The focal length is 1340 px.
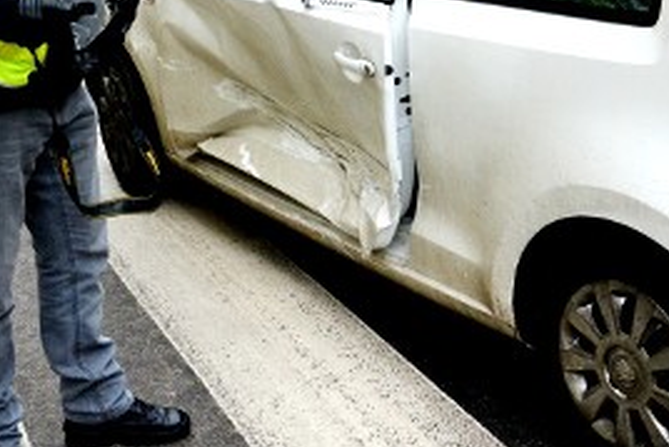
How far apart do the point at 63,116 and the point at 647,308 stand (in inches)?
56.5

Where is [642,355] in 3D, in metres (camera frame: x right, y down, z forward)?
(0.72, 0.31, 3.11)

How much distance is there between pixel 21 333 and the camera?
4375 millimetres

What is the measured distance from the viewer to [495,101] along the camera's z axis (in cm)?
327

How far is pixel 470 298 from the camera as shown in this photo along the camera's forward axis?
361 cm

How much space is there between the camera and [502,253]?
3.38 m

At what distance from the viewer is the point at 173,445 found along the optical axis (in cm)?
366

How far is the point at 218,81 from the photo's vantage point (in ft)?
14.8

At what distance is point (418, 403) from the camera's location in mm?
3790

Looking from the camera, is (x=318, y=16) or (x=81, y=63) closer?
(x=81, y=63)

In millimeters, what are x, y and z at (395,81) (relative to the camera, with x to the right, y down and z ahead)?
(165, -384, 3589)

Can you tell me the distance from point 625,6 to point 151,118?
2.49 metres

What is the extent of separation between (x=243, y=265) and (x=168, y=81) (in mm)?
716

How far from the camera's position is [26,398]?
155 inches

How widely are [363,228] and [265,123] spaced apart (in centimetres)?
66

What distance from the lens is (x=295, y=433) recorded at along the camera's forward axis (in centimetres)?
368

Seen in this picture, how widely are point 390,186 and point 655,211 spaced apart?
3.29 ft

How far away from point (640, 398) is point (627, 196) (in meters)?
0.53

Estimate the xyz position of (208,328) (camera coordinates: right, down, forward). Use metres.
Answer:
(-0.40, 0.33, 4.32)
